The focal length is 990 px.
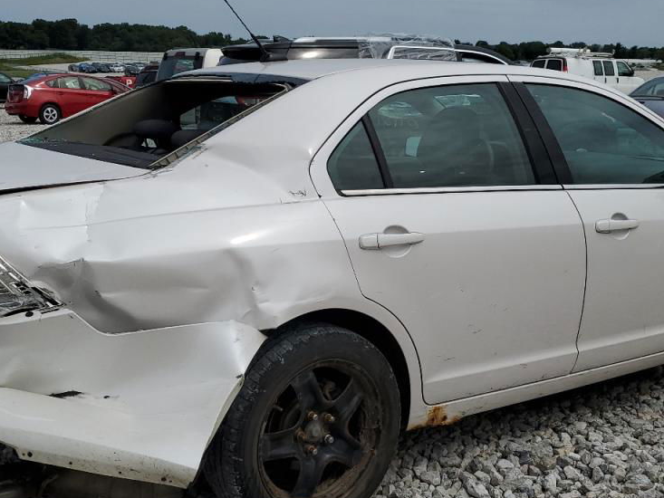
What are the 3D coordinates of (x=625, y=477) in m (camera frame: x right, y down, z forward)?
(1.16, 0.91, 3.88)

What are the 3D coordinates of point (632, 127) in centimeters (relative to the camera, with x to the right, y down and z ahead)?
(133, -54, 437)

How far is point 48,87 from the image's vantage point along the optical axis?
81.4 feet

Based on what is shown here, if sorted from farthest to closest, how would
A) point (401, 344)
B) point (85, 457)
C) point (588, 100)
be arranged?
point (588, 100) → point (401, 344) → point (85, 457)

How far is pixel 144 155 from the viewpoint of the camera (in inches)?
140

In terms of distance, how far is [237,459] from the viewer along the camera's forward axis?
3.03m

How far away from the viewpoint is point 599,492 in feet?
12.3

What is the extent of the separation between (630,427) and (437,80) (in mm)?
1809

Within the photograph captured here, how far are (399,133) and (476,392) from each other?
1.01 metres

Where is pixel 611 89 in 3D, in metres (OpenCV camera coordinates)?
(1.23, -0.70, 4.37)

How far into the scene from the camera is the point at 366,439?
134 inches

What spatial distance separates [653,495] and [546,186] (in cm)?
125

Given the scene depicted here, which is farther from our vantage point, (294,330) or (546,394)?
(546,394)

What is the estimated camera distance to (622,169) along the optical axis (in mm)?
4224

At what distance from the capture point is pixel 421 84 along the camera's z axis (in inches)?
147

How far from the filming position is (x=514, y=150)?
3877mm

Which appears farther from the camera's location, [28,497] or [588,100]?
[588,100]

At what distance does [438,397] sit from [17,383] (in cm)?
151

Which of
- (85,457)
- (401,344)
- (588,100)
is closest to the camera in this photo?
(85,457)

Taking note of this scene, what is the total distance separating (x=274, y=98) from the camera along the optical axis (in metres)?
3.56

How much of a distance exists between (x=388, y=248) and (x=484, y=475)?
1139 mm

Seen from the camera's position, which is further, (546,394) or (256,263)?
(546,394)

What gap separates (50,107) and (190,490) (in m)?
22.5
